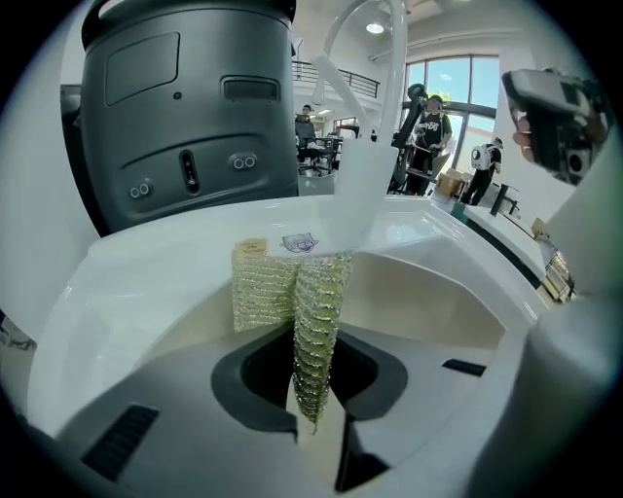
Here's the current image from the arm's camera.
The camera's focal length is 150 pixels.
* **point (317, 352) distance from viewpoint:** 76 millimetres
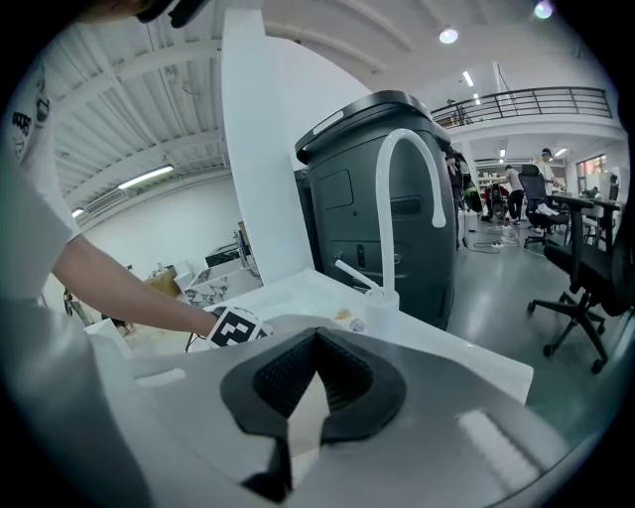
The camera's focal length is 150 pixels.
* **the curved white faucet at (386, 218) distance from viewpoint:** 167 millimetres
